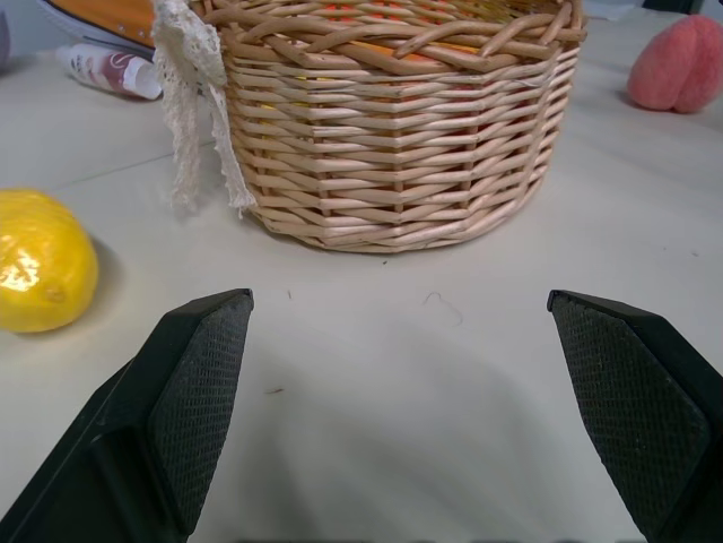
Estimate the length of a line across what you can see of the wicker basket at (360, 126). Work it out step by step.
True size ≈ 15.6 cm
Edge pixels: (231, 126), (558, 126)
Apparent size = 558 - 231 = 327 px
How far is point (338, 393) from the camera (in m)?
0.157
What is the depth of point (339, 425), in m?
0.147
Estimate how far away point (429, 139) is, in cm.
18.2
